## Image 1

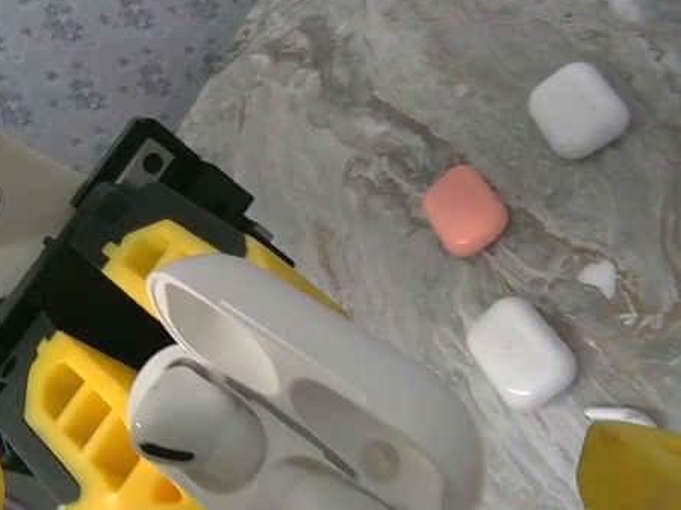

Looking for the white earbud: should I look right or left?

left

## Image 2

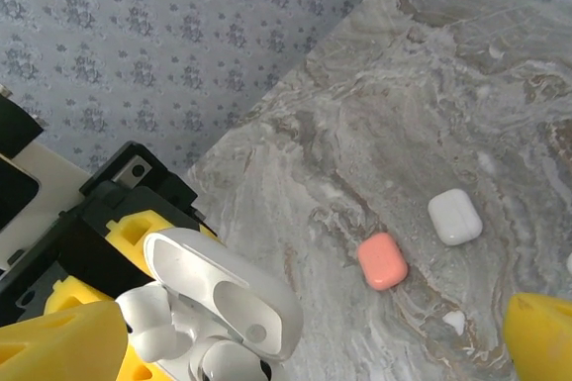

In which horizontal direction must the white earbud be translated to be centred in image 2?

right

